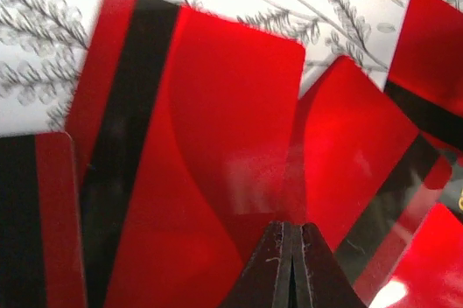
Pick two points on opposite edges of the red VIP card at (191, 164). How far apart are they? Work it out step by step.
Real size ~ 5.1 cm
Edges: (77, 147), (283, 179)
Apparent size = sqrt((283 - 77)**2 + (179 - 147)**2) = 208 px
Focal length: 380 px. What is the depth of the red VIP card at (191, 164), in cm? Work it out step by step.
Depth = focal length * real size / apparent size = 380 * 5.1 / 208 = 9.3 cm
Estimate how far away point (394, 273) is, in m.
0.111
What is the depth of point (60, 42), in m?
0.087
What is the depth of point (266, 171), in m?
0.101
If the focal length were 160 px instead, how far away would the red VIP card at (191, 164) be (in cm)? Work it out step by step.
Depth = focal length * real size / apparent size = 160 * 5.1 / 208 = 3.9 cm
